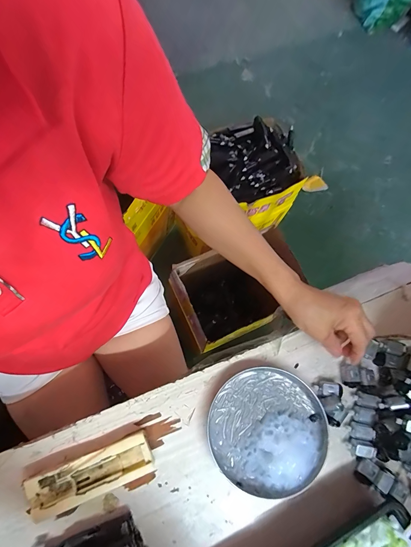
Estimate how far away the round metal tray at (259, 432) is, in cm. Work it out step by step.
Edge pixels: (267, 366), (267, 499)
Physical span ≈ 16.4 cm
Span in pixels = 499 - 366 = 133 px
Focal length ≈ 280 px
Distance = focal length · physical span / span in pixels = 280 · 16.4 / 133 = 34.5 cm
